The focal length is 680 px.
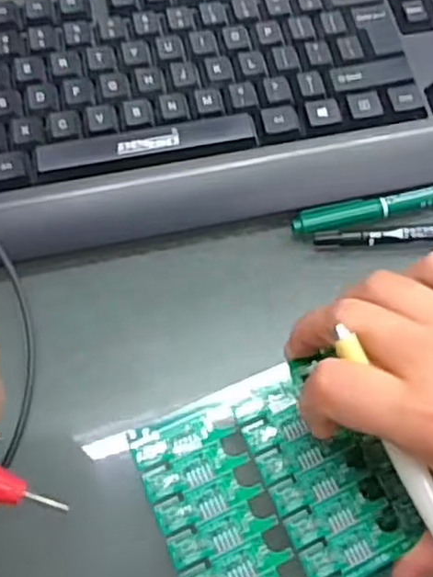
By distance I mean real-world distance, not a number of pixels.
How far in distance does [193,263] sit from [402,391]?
5.87 inches

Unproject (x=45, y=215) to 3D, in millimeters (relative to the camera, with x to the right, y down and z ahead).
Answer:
(-85, -38, 346)

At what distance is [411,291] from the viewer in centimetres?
26.5

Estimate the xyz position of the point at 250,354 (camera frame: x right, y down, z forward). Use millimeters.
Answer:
(17, 30, 331)

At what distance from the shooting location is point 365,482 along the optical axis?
0.279 metres

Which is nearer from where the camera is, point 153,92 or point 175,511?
point 175,511

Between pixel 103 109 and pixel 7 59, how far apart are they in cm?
6.2

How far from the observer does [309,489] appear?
0.278 m

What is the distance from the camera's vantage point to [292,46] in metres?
0.369

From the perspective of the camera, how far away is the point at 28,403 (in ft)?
1.051

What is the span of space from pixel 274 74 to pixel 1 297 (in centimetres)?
18.3

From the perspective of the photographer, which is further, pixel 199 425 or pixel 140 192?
pixel 140 192

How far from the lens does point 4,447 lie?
1.018ft

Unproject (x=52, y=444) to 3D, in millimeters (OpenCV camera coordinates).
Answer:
(-71, 67, 313)

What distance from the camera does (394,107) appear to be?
357 mm

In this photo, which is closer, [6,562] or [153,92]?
[6,562]

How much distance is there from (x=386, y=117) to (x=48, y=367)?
0.709 feet

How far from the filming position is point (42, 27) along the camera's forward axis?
0.374 meters

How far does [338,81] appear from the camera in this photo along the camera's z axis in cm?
36.1

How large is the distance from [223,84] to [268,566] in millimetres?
236

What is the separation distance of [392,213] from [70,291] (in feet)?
0.562
